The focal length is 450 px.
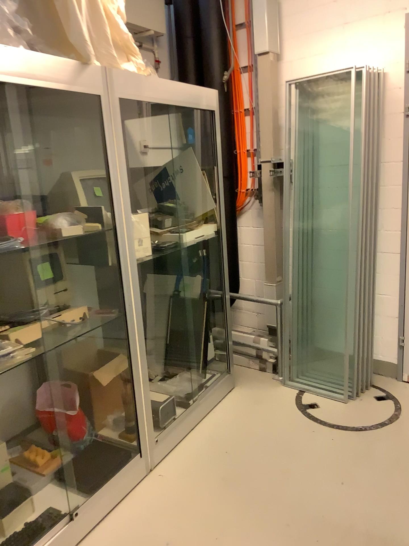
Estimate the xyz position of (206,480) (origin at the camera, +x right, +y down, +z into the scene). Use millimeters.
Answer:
(15, 1065, 2273)

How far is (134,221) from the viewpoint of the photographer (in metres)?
2.52

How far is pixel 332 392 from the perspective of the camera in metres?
3.06

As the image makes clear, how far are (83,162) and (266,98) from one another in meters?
1.44

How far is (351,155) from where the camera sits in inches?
109

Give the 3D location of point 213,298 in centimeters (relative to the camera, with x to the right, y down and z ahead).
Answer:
(7, 23, 329)

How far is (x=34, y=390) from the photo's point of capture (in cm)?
253

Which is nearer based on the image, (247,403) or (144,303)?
(247,403)

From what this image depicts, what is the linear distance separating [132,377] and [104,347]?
1.77 feet

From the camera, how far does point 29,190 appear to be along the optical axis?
8.01 feet

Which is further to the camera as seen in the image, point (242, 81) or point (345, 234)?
point (242, 81)

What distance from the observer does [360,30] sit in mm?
2850

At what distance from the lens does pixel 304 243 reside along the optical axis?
3234 millimetres

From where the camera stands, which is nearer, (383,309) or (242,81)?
(383,309)

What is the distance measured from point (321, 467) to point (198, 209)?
1622mm

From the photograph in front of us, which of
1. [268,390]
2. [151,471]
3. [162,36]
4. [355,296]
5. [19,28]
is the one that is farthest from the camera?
[162,36]

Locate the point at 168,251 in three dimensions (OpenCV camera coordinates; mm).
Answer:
(-245, -106, 3152)

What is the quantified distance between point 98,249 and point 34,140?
84 cm

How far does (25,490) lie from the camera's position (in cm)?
209

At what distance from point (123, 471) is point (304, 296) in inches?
69.1

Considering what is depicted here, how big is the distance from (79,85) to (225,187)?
6.16ft

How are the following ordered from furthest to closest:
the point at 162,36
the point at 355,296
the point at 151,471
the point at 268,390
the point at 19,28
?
1. the point at 162,36
2. the point at 268,390
3. the point at 355,296
4. the point at 151,471
5. the point at 19,28

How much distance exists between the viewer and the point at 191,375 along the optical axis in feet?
10.3
